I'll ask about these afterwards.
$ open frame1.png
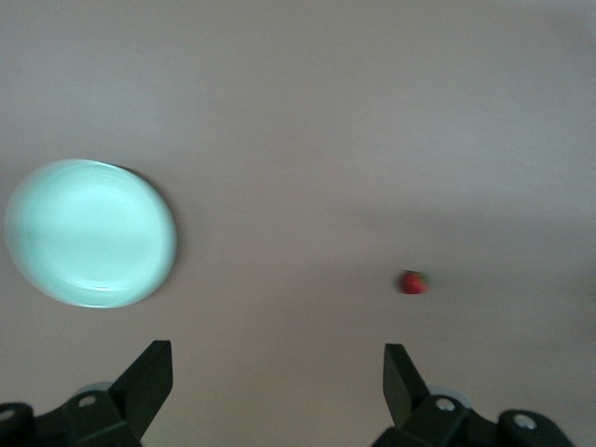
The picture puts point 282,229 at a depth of 20.1 inches.
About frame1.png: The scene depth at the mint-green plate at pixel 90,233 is 19.3 inches.
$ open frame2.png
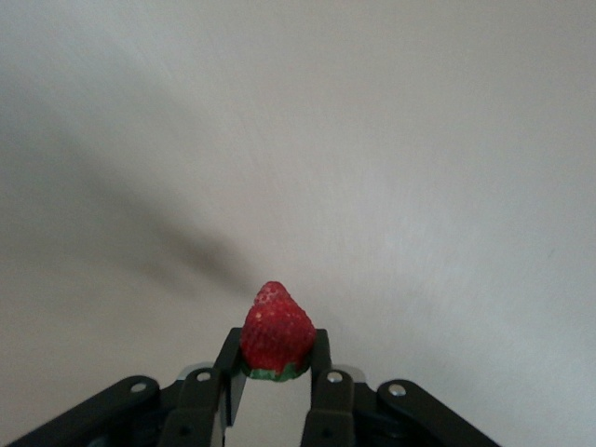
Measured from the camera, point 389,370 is 9.7 inches away.
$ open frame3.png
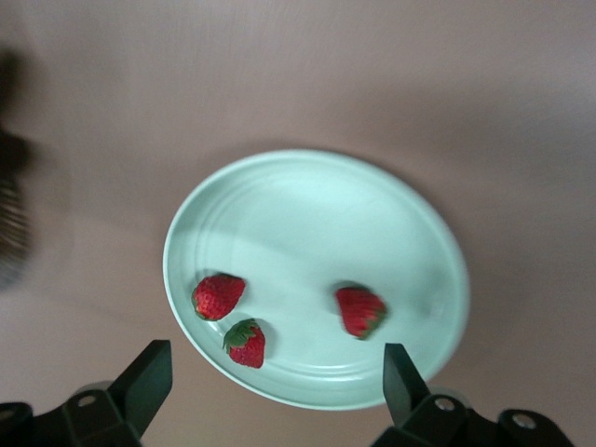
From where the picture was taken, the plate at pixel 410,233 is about 8.8 inches away.
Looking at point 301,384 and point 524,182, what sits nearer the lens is point 524,182.
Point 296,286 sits 10.2 inches from the camera.
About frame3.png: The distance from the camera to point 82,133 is 9.8 inches.
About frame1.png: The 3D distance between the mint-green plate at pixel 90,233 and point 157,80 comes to 8.8 inches.
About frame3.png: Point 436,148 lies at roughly 8.2 inches from the camera.
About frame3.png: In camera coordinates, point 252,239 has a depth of 9.9 inches.
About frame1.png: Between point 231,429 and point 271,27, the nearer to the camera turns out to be point 271,27.
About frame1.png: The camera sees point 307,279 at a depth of 20.8 inches.
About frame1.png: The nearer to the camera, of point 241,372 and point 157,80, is point 157,80.
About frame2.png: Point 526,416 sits 10.7 inches from the camera.
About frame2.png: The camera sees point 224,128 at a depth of 8.0 inches.
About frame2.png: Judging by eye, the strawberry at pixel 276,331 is 5.2 inches from the camera.
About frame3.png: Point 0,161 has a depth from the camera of 10.7 inches.
